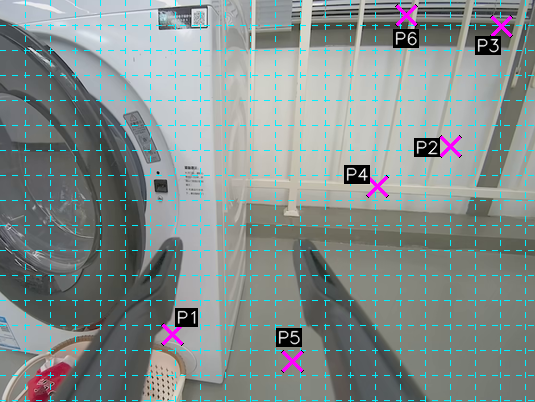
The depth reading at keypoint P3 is 114.0 centimetres.
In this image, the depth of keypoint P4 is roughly 126.3 centimetres.
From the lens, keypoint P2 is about 132.5 centimetres away.
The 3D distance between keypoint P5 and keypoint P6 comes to 124.5 centimetres.
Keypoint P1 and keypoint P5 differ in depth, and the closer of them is keypoint P1.
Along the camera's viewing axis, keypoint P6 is 109.8 centimetres out.
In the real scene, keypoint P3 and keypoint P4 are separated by 75.8 centimetres, point to point.
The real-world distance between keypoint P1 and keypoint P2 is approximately 136.4 centimetres.
